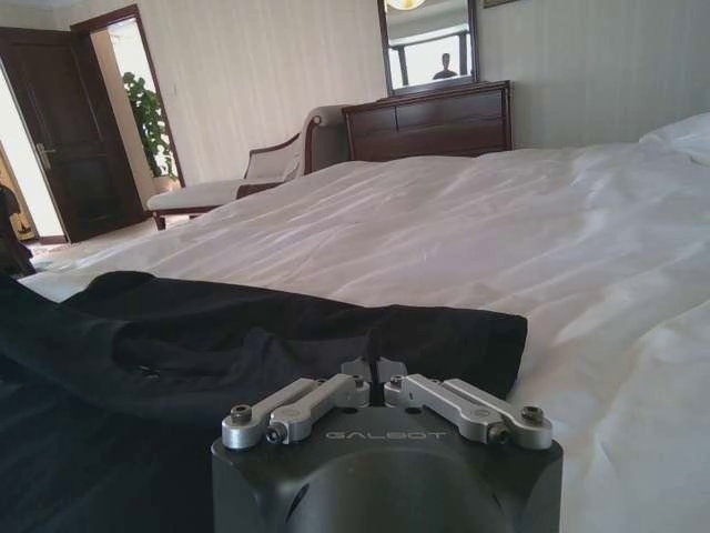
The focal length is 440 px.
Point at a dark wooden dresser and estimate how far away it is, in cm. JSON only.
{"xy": [462, 121], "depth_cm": 290.4}
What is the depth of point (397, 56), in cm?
332.8
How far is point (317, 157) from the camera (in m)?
3.20
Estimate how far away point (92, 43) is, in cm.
442.4
